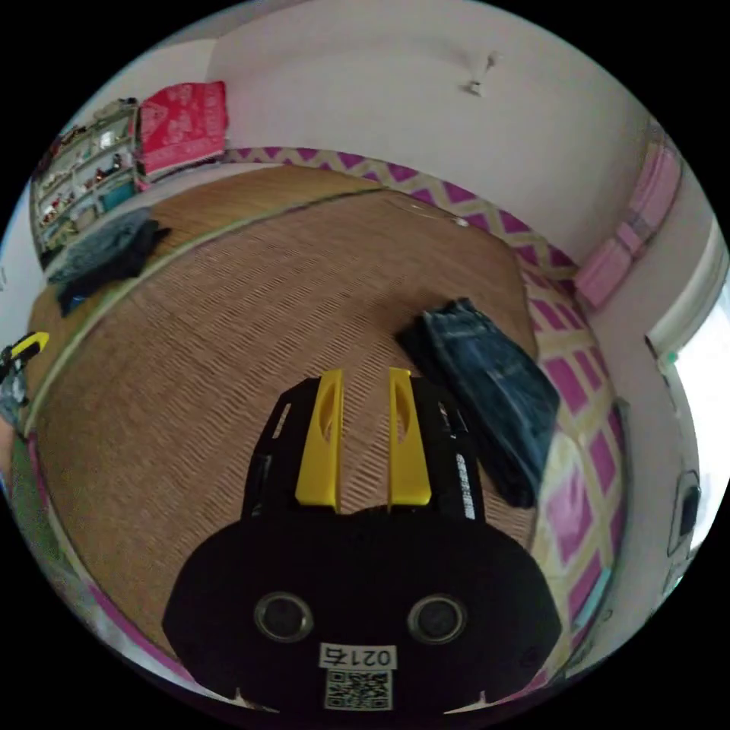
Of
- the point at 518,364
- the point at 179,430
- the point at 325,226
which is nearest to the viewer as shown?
the point at 179,430

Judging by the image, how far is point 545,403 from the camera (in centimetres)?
36.9

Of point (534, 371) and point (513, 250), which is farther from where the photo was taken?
point (513, 250)

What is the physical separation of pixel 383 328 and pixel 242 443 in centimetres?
31.4

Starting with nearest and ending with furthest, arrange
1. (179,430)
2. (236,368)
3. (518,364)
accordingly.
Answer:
(179,430), (236,368), (518,364)

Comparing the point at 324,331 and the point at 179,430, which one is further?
the point at 324,331

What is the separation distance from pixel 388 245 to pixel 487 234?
3.453ft

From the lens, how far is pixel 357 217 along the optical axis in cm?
73.7

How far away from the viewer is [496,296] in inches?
25.13

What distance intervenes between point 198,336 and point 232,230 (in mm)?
450

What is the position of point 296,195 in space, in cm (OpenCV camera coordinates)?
(-33.2, -83.2, 79.0)

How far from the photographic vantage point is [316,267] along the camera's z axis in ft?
1.579

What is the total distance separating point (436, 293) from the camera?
1.762 feet

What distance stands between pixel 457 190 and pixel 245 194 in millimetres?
1361

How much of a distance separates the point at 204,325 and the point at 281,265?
235mm

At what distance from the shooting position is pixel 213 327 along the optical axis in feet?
1.068

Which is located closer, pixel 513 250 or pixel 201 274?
pixel 201 274

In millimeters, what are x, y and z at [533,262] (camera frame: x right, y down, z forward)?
(1209, -788, 1174)

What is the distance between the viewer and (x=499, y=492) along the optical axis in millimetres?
278

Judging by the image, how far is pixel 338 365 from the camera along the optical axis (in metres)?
0.345

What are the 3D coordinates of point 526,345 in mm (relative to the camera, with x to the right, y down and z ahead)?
(471, -76, 534)

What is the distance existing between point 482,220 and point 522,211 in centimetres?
32.1

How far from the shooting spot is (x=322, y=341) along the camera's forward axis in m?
0.364
